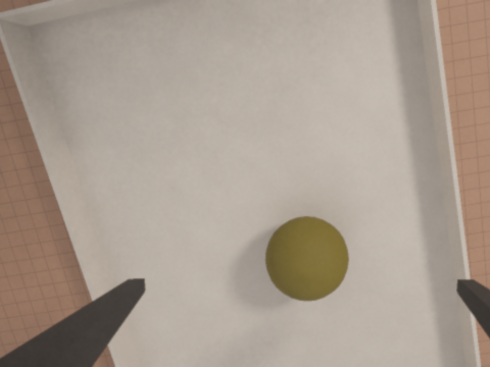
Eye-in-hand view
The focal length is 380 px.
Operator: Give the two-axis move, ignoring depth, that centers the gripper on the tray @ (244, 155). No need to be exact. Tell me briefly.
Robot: Adjust 3cm to the left and 3cm up.
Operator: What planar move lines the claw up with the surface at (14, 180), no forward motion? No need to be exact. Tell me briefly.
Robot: I'd say 16cm to the left and 2cm up.
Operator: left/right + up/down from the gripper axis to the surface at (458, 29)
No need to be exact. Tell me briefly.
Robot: Shift it 8cm to the right and 10cm up.
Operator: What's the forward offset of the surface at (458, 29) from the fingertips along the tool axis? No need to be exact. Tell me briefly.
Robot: About 9cm, forward only.
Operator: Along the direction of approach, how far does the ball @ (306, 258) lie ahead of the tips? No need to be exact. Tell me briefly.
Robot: Around 4cm to go.
